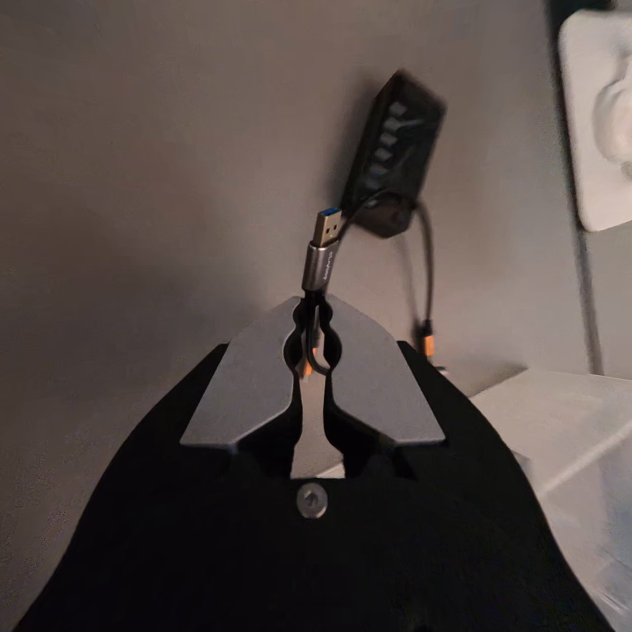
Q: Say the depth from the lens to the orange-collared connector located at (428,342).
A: 22.5 centimeters.
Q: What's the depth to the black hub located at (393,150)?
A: 19.2 centimeters.
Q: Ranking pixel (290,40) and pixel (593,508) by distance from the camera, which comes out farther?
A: Pixel (593,508).
